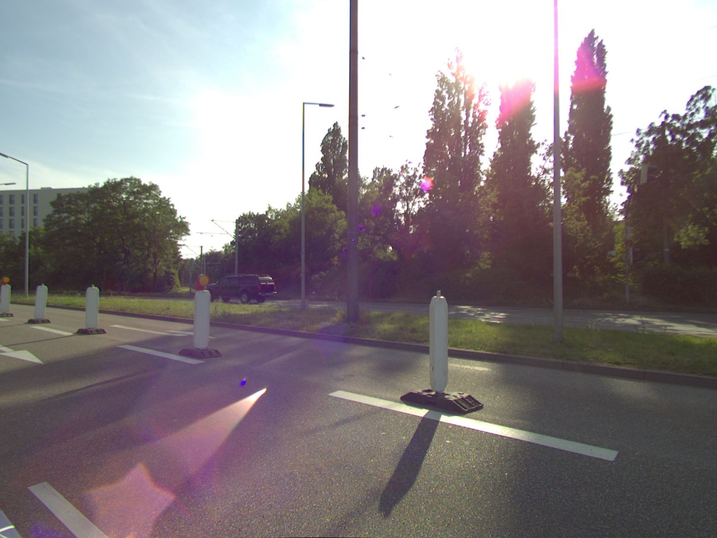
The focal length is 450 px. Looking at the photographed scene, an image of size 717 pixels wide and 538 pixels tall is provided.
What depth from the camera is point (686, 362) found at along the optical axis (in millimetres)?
6608

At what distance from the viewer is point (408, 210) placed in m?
35.9

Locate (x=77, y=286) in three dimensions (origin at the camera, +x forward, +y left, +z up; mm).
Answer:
(55003, 36203, -2170)

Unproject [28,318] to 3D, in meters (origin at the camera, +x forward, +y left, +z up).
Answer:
(15.62, 12.19, -1.80)

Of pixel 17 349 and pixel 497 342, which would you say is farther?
pixel 17 349

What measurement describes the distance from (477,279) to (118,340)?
23372 mm

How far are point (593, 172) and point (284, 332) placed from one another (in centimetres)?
4221

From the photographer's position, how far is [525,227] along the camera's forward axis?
31.6m

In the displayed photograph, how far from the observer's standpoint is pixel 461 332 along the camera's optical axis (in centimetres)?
1003

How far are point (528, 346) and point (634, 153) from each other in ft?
65.6

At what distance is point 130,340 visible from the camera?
10.0m

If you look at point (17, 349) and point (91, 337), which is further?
point (91, 337)

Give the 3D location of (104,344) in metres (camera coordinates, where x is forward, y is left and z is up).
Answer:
(9.42, 5.59, -1.62)

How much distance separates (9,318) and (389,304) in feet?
66.2

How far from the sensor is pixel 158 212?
50301mm

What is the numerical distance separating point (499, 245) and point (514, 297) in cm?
1720

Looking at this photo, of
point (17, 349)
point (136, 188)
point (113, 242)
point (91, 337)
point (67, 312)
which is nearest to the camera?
point (17, 349)

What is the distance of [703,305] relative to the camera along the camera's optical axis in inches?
905

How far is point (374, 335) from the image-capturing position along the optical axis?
979cm

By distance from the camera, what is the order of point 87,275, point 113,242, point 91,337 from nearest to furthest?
point 91,337 < point 113,242 < point 87,275

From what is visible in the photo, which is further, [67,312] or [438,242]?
[438,242]

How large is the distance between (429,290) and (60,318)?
70.3ft

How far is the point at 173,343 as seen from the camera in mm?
9628
